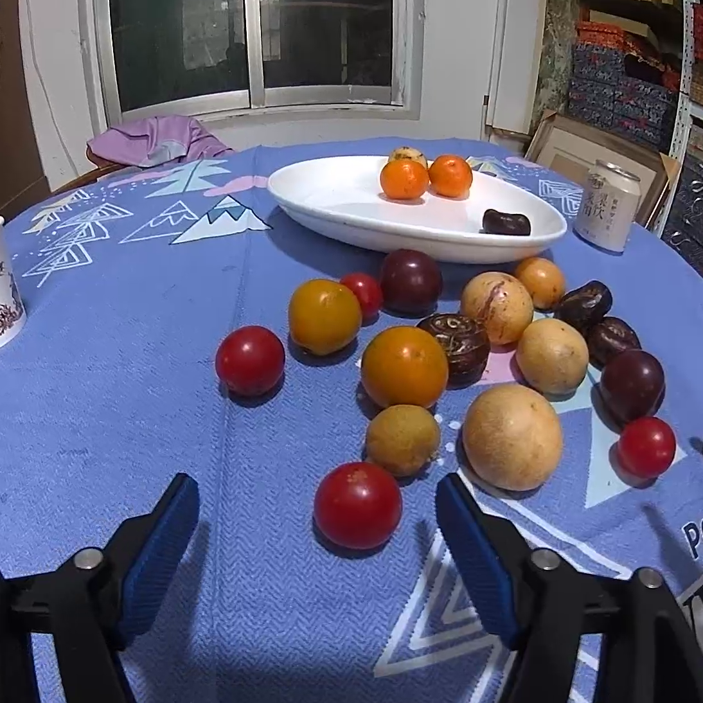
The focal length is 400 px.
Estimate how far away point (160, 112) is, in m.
1.13
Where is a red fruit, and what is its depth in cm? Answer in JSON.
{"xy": [648, 439], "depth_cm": 13.0}
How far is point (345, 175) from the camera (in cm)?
37.5
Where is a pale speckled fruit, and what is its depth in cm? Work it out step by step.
Position in the image: (402, 439)
Opposite edges: (373, 419), (431, 456)
Size in pixels = sqrt((431 - 373)^2 + (456 - 419)^2) = 69 px
Real size ≈ 2.6 cm
Depth = focal length * real size / size in pixels = 400 * 2.6 / 69 = 15.1 cm
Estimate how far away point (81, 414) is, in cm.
17.8
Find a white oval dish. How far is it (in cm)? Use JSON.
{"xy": [334, 195], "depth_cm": 34.9}
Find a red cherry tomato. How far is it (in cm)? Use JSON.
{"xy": [359, 497], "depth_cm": 12.1}
